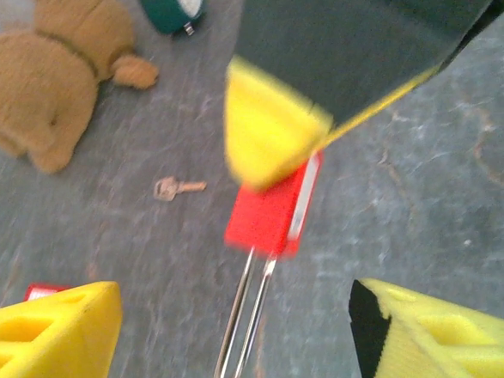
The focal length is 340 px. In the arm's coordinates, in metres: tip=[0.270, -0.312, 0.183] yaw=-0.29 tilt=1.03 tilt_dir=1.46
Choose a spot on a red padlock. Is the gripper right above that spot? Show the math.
Red padlock: pixel (272, 210)
Spot straight below the gripper: (306, 345)
Error right in the image: about 0.012 m, after correcting for the viewing angle (in raw pixels, the point is left of the landing spot)
Error up in the image: about 0.027 m
Image right, in the arm's axes = (cos(yaw), sin(yaw)) = (cos(-0.29), sin(-0.29)) = (0.958, -0.286)
Image up, in the arm's axes = (-sin(yaw), cos(yaw)) = (0.286, 0.958)
Move = error right * image right + error up * image up = 0.012 * (0.958, -0.286) + 0.027 * (0.286, 0.958) = (0.019, 0.022) m
Goal = tip + move = (0.270, -0.312) + (0.019, 0.022) = (0.289, -0.290) m
Length of the move = sqrt(0.019^2 + 0.022^2) = 0.029 m
Lined up (within 0.02 m)? 0.029 >= 0.02, so no
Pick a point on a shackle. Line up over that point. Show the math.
Shackle: pixel (246, 318)
Spot straight below the gripper: (306, 345)
Error right in the image: about -0.041 m
Error up in the image: about 0.019 m
Image right, in the arm's axes = (cos(yaw), sin(yaw)) = (cos(-0.29), sin(-0.29)) = (0.958, -0.286)
Image up, in the arm's axes = (-sin(yaw), cos(yaw)) = (0.286, 0.958)
Move = error right * image right + error up * image up = -0.041 * (0.958, -0.286) + 0.019 * (0.286, 0.958) = (-0.034, 0.030) m
Goal = tip + move = (0.270, -0.312) + (-0.034, 0.030) = (0.236, -0.282) m
Length of the move = sqrt((-0.034)^2 + 0.030^2) = 0.045 m
Lined up to begin with (within 0.02 m)? 0.045 >= 0.02, so no
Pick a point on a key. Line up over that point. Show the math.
Key: pixel (178, 189)
Spot straight below the gripper: (306, 345)
Error right in the image: about -0.105 m
Error up in the image: about 0.139 m
Image right, in the arm's axes = (cos(yaw), sin(yaw)) = (cos(-0.29), sin(-0.29)) = (0.958, -0.286)
Image up, in the arm's axes = (-sin(yaw), cos(yaw)) = (0.286, 0.958)
Move = error right * image right + error up * image up = -0.105 * (0.958, -0.286) + 0.139 * (0.286, 0.958) = (-0.061, 0.163) m
Goal = tip + move = (0.270, -0.312) + (-0.061, 0.163) = (0.209, -0.149) m
Length of the move = sqrt((-0.061)^2 + 0.163^2) = 0.174 m
Lined up to begin with (within 0.02 m)? 0.174 >= 0.02, so no
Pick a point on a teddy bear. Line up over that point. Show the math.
Teddy bear: pixel (33, 77)
Spot straight below the gripper: (306, 345)
Error right in the image: about -0.229 m
Error up in the image: about 0.239 m
Image right, in the arm's axes = (cos(yaw), sin(yaw)) = (cos(-0.29), sin(-0.29)) = (0.958, -0.286)
Image up, in the arm's axes = (-sin(yaw), cos(yaw)) = (0.286, 0.958)
Move = error right * image right + error up * image up = -0.229 * (0.958, -0.286) + 0.239 * (0.286, 0.958) = (-0.151, 0.294) m
Goal = tip + move = (0.270, -0.312) + (-0.151, 0.294) = (0.119, -0.018) m
Length of the move = sqrt((-0.151)^2 + 0.294^2) = 0.331 m
Lined up to begin with (within 0.02 m)? 0.331 >= 0.02, so no
